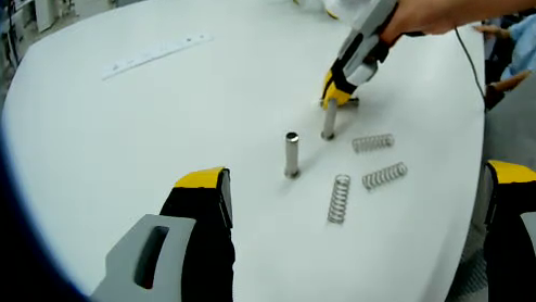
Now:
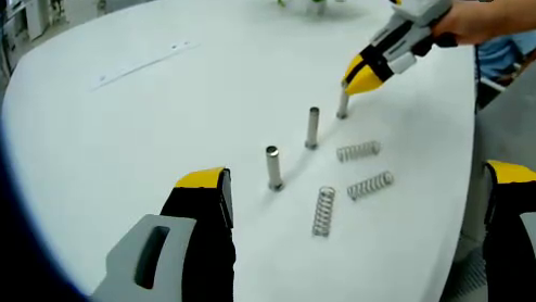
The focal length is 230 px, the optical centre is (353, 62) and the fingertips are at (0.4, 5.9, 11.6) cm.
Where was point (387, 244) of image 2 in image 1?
[400, 234]
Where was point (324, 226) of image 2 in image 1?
[340, 213]
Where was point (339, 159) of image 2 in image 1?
[354, 149]
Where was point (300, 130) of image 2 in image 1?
[315, 121]
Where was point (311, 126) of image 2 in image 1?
[329, 117]
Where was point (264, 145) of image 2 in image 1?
[281, 132]
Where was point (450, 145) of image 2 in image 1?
[461, 140]
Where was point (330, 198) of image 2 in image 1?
[345, 186]
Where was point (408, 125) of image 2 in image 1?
[421, 119]
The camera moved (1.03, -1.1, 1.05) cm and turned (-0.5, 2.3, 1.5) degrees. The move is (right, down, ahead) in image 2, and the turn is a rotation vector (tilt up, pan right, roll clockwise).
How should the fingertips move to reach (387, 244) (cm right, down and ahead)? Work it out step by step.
Match in image 1: (400, 234)
Lens distortion: too large to triangulate
Depth ~ 16.9 cm
Right of the camera ~ 3.3 cm
Down from the camera ~ 17.5 cm
From the fingertips = (right, down, depth) - fingertips = (3.3, 17.5, 16.9) - (0.4, 5.9, 11.6) = (2.9, 11.6, 5.3) cm
Is that point where the fingertips would close? no
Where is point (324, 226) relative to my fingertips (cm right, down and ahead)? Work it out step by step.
Match in image 1: (340, 213)
Lens distortion: too large to triangulate
Depth ~ 18.0 cm
Right of the camera ~ -2.8 cm
Down from the camera ~ 15.7 cm
From the fingertips = (right, down, depth) - fingertips = (-2.8, 15.7, 18.0) - (0.4, 5.9, 11.6) = (-3.2, 9.8, 6.4) cm
Is that point where the fingertips would close? no
